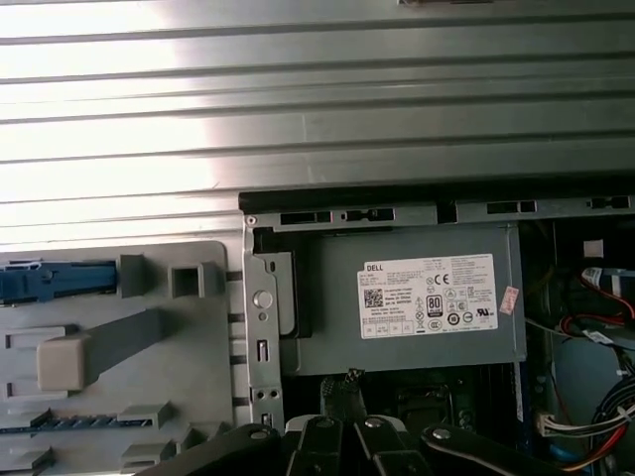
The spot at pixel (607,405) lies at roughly 12.4 inches from the camera.
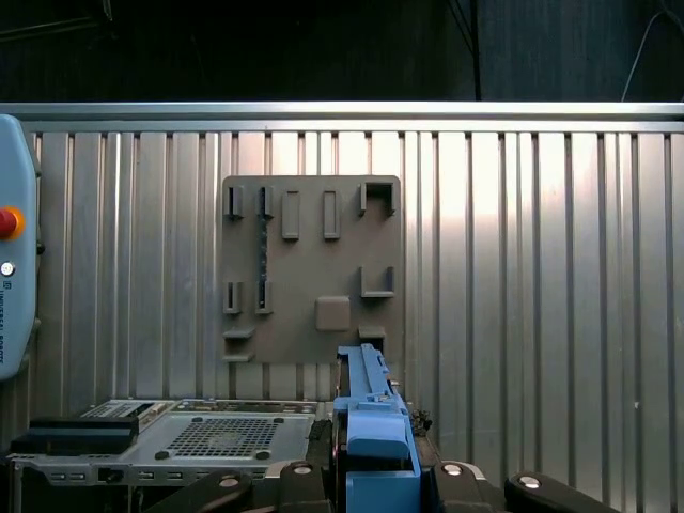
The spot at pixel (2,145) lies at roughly 18.1 inches from the camera.
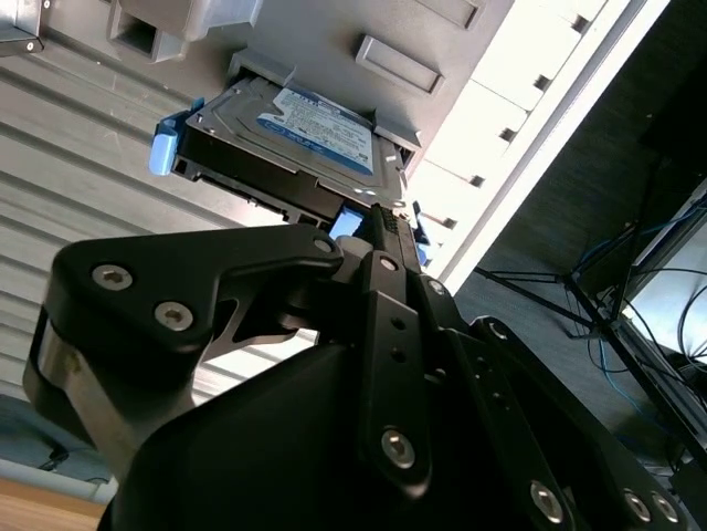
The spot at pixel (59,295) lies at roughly 2.8 inches from the camera.
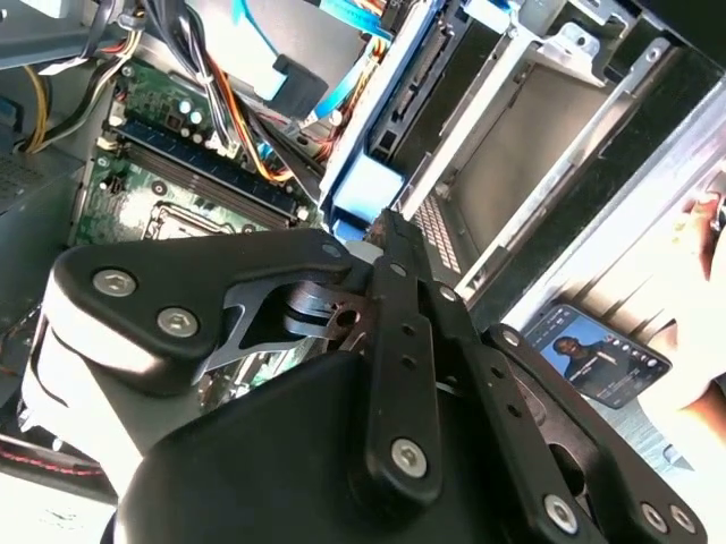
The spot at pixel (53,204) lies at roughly 13.0 inches from the camera.
